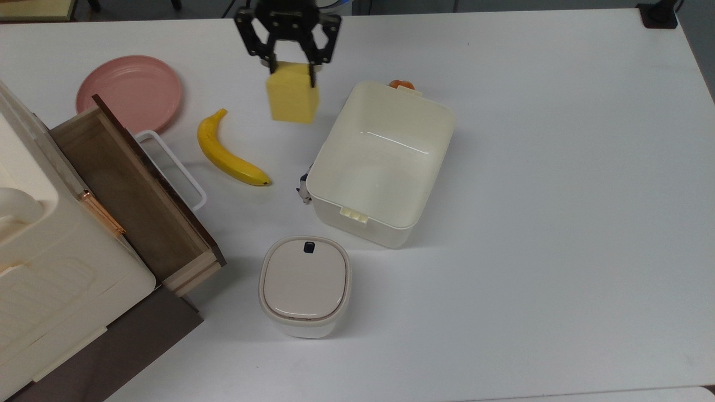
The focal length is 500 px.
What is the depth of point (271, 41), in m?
0.66
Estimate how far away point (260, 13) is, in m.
0.64
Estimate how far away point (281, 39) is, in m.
0.67
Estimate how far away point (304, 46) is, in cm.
66.0
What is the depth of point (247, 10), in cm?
64.9
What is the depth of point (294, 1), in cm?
59.8
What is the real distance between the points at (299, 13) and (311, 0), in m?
0.03
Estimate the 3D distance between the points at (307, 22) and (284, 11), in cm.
4.3
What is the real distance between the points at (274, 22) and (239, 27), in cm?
5.3
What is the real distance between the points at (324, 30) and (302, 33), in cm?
2.9
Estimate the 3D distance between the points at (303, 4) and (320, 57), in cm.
8.4
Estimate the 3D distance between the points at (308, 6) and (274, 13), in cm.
5.0
